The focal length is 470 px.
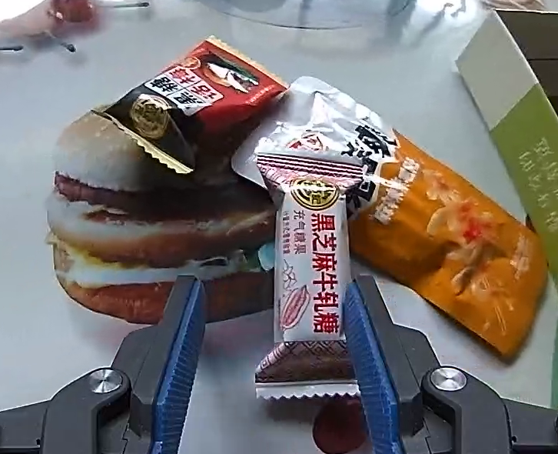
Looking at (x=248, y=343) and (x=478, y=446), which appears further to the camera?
(x=248, y=343)

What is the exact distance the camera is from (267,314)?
141 millimetres

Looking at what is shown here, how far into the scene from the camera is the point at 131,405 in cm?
7.7

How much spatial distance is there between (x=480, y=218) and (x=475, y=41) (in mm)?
77

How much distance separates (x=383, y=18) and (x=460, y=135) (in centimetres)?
6.8

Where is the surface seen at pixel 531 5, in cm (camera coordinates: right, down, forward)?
(15.8, -13.2, 23.8)

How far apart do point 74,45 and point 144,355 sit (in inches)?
5.16

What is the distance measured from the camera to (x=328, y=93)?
0.174m

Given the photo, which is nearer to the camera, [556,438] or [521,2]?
[556,438]

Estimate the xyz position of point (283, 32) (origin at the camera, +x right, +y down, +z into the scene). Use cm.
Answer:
(0.2, -8.0, 18.4)

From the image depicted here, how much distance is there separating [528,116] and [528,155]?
15 mm

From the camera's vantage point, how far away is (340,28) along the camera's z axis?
19.2 centimetres

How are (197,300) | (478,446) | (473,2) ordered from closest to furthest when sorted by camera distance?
(478,446) → (197,300) → (473,2)

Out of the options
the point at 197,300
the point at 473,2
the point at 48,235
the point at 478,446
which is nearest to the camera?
the point at 478,446

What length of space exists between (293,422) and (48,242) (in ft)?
0.298

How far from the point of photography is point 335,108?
171 mm

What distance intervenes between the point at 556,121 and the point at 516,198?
0.129 ft

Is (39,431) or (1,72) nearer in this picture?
(39,431)

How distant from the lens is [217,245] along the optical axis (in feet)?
0.477

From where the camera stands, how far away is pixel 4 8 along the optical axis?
161 mm

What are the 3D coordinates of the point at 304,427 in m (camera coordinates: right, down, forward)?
(0.008, 0.059, 0.130)

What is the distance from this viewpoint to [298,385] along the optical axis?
0.406ft

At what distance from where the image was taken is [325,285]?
4.97 inches
